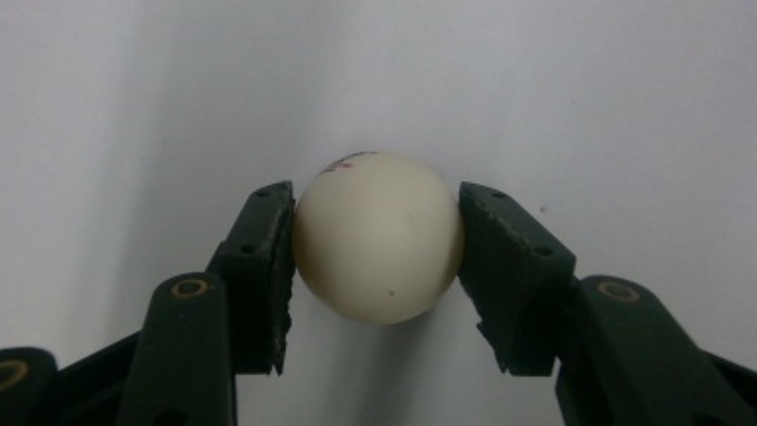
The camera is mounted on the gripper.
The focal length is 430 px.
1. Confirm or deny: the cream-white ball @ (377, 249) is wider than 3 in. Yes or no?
No.
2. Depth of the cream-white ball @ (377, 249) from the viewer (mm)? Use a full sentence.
Seen from the camera, the cream-white ball @ (377, 249) lies at a depth of 78 mm.
